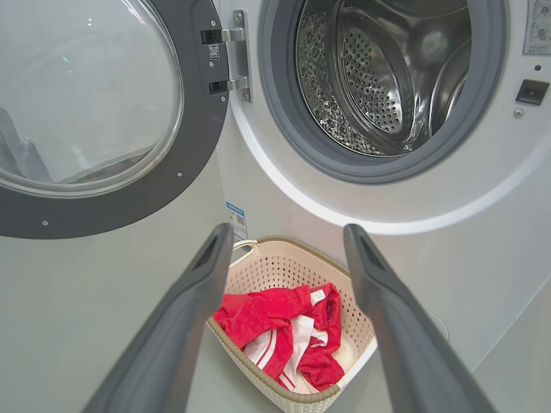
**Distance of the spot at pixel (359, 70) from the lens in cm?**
About 72.2 centimeters.

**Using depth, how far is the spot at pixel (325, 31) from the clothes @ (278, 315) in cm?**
About 65.1 centimeters.

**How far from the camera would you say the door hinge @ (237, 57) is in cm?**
About 47.1 centimeters.

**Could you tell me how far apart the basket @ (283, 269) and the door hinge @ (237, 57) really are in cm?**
About 39.8 centimeters.

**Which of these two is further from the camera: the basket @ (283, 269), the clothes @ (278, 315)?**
The basket.

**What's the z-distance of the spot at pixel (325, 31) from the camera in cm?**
About 69.2 centimeters.

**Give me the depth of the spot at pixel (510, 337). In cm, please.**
About 52.4 centimeters.

